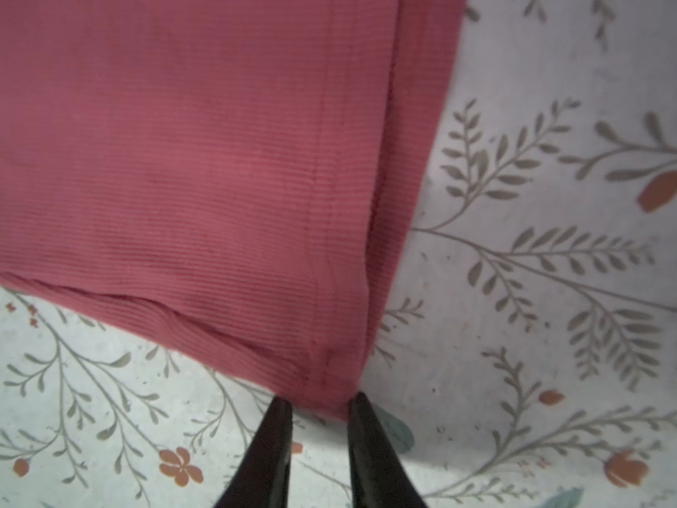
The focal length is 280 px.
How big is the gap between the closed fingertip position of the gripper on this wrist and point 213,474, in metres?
0.055

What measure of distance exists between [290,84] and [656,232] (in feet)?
0.339

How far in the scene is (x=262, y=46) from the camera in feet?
0.232

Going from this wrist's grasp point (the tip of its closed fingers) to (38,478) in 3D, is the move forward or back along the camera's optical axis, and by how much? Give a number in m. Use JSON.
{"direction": "forward", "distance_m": 0.023}

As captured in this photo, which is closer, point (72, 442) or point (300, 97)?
point (300, 97)

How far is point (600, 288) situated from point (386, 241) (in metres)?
0.060

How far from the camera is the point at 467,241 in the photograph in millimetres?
84

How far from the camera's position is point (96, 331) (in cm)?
10.0

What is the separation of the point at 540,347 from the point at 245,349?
0.298 ft

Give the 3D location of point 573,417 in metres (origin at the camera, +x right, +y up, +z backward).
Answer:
(0.072, -0.047, -0.093)

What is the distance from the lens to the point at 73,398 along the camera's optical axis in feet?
0.353

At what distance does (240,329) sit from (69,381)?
79mm

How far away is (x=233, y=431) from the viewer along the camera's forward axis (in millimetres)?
105

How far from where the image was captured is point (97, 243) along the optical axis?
8.4 cm

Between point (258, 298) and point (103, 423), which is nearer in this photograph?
point (258, 298)

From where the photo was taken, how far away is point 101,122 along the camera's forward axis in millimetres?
74

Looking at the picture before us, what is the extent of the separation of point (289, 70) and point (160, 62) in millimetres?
34

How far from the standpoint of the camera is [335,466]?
0.342 ft

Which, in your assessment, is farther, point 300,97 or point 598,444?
point 598,444

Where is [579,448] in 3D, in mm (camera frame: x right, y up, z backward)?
(75, -57, -95)

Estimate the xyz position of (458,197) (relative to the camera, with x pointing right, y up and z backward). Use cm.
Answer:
(3.3, 1.5, -8.2)

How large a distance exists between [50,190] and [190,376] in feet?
0.235

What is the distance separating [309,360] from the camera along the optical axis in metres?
0.092

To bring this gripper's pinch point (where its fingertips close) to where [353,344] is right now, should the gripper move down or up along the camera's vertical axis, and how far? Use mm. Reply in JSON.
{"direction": "up", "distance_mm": 22}

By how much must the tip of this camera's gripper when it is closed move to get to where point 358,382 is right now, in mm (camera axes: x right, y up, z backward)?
(13, 9, 2)
